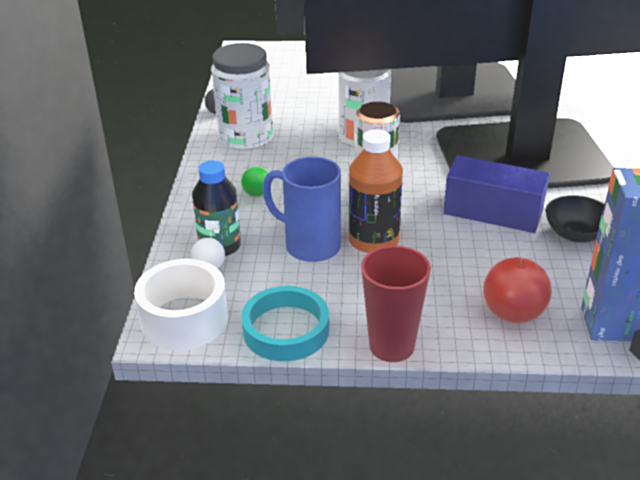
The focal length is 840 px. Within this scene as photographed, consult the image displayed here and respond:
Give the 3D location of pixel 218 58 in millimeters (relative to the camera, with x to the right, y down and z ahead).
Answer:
(-138, -248, 1149)

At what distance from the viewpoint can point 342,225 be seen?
106.4 cm

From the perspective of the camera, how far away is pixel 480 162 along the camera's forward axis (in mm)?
1068

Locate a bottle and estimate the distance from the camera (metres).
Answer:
(216, 207), 0.973 metres

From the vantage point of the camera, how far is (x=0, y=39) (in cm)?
118.9

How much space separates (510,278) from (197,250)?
354 millimetres

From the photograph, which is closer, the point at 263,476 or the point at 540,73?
the point at 540,73

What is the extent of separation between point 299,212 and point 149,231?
4.082 feet

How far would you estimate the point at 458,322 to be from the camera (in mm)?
918

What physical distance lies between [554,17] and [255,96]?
40.5 cm

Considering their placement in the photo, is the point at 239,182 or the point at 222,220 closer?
the point at 222,220

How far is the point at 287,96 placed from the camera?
1.344 meters

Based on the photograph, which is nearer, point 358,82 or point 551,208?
point 551,208

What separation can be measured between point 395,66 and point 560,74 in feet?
0.697

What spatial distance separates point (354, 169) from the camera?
970mm

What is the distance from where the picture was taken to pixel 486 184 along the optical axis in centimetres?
103.0

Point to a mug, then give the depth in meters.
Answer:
(309,207), 0.959 meters

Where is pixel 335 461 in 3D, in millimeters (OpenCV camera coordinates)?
(29, 410, 1560)

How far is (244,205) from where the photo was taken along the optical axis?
43.44 inches
